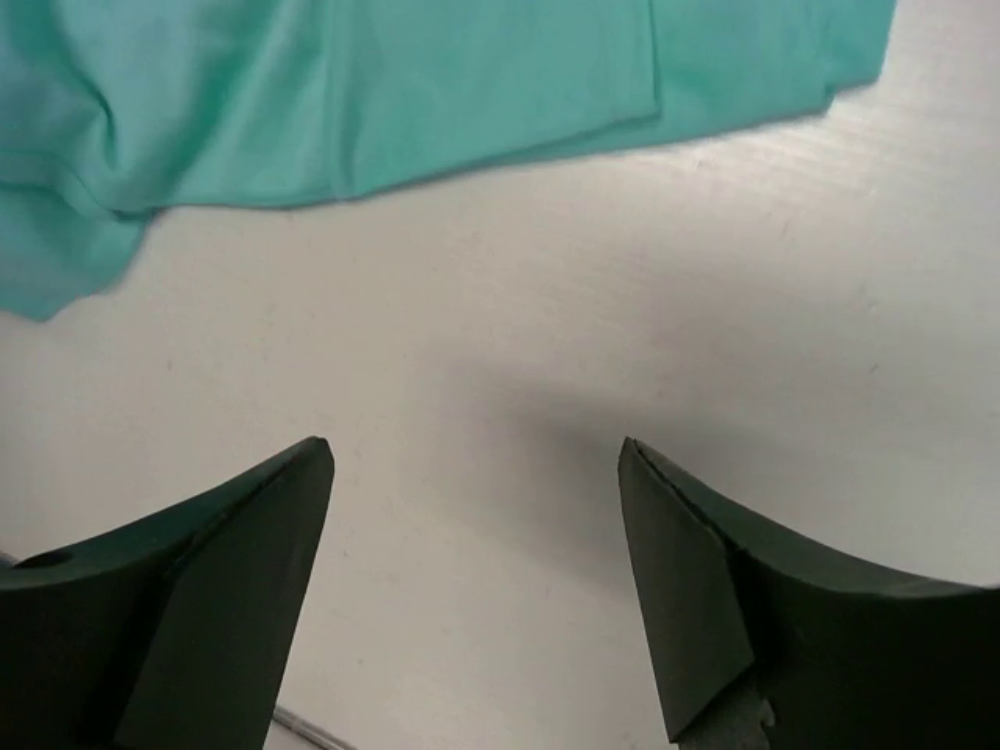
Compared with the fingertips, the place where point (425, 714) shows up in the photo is lower.
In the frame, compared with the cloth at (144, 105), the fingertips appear lower.
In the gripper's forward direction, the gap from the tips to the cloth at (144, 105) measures 0.186 m.
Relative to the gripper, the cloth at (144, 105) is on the left.
